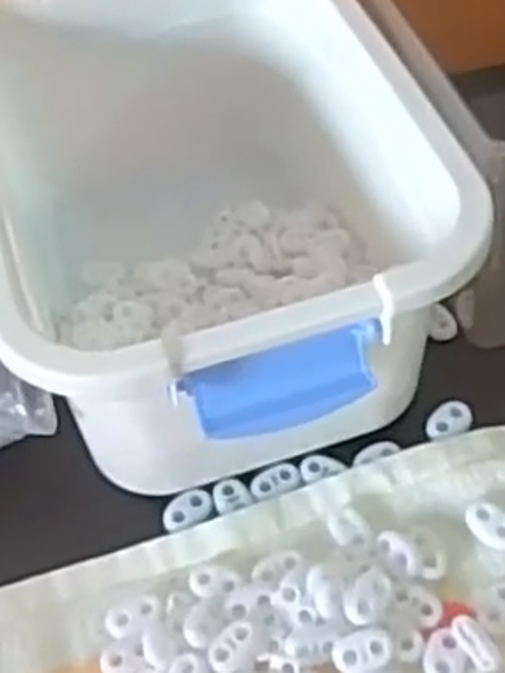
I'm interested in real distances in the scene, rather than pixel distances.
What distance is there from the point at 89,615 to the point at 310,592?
0.293ft

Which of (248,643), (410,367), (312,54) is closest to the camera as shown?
(248,643)

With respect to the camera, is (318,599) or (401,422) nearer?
(318,599)

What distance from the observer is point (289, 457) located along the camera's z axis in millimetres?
460

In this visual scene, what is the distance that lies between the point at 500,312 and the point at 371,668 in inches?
7.39

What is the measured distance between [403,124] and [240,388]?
134mm

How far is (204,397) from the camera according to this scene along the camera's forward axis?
15.07 inches

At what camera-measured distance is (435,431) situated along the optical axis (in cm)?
46.5

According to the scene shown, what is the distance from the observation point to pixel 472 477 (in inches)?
17.42

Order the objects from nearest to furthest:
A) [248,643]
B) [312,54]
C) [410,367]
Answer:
1. [248,643]
2. [410,367]
3. [312,54]

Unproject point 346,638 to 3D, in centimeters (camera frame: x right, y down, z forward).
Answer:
(3.5, 11.3, 40.0)

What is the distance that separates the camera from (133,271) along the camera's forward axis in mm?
532

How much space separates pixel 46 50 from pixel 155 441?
21.8 cm

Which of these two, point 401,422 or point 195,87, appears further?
point 195,87

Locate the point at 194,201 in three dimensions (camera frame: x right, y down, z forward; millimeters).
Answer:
(-32, -74, 562)

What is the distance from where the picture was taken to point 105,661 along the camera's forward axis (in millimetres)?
408

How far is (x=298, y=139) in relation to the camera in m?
0.550

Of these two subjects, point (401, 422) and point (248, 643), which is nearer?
point (248, 643)

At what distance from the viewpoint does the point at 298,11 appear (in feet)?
1.642

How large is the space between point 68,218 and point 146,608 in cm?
22.2

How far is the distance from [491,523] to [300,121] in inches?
9.20

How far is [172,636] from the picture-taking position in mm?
402

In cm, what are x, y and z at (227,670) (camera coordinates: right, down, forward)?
(-0.9, 12.3, 39.5)
